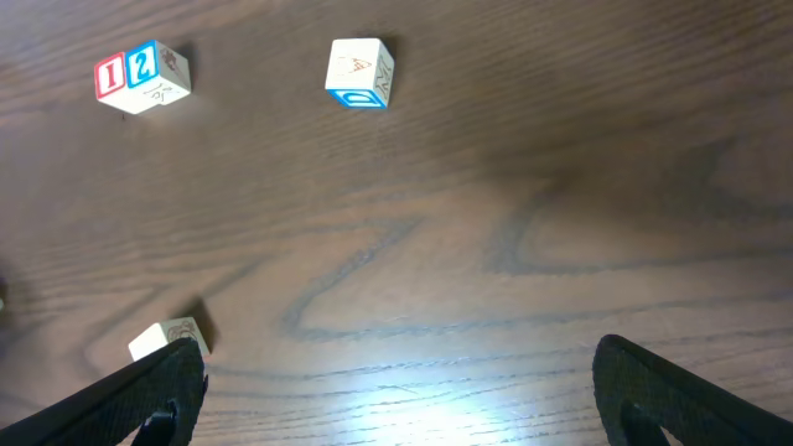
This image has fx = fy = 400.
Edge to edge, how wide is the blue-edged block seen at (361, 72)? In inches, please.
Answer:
1.6 inches.
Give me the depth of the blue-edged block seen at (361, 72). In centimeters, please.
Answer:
22.7 centimeters.
